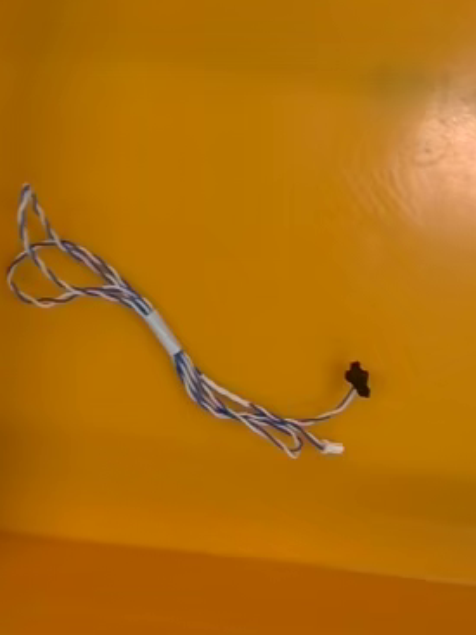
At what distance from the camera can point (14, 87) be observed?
9.87 inches

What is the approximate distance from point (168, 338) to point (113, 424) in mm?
44

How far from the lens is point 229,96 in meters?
0.261

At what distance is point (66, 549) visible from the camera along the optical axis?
27.9 centimetres

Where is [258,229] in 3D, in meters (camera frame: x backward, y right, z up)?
(-0.271, 0.008, 0.034)

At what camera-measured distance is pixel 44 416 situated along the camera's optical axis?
27.4 cm

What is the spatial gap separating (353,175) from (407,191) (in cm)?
2.2

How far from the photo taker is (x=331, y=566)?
301 millimetres

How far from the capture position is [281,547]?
29.7 cm

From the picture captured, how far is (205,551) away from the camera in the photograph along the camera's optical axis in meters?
0.292

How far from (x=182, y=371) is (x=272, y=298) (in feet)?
0.152

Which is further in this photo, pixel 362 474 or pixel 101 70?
pixel 362 474

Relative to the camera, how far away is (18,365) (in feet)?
0.882

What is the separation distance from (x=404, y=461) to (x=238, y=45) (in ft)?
0.593

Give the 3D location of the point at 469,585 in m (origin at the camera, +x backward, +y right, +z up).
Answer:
(-0.312, 0.103, -0.120)

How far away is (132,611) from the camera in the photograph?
250mm

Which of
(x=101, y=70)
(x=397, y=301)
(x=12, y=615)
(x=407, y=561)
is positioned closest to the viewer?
(x=12, y=615)

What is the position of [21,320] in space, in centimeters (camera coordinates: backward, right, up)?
(-26.6, -8.6, -0.1)

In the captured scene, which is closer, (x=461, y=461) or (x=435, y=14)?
(x=435, y=14)

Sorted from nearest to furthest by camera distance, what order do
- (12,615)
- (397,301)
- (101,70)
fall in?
(12,615), (101,70), (397,301)

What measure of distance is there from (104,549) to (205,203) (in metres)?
0.151

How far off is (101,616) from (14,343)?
110 millimetres

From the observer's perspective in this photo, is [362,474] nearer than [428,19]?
No
